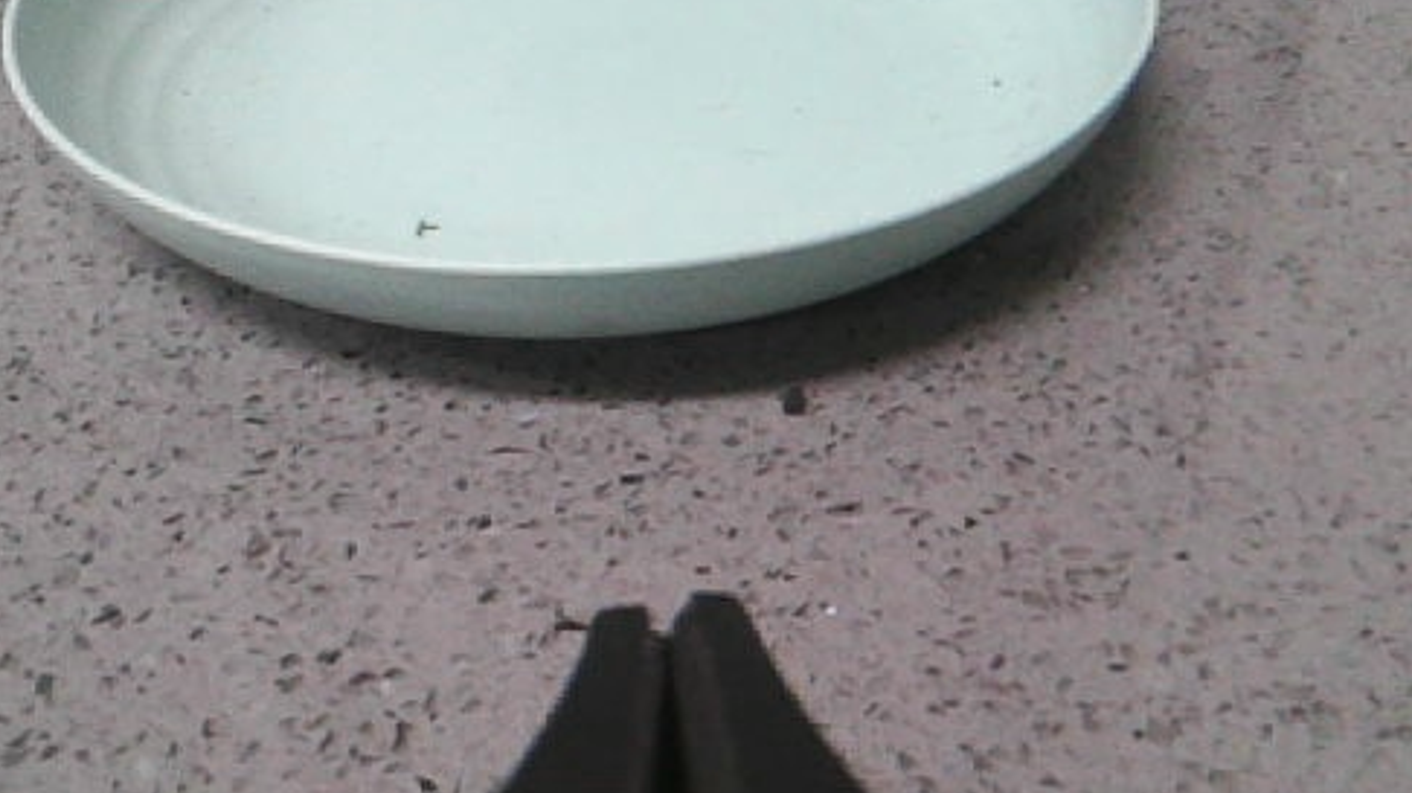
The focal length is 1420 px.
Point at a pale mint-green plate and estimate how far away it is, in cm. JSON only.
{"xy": [573, 36], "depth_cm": 28.6}
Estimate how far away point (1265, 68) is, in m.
0.281
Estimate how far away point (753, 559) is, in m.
0.181
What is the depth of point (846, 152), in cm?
25.1
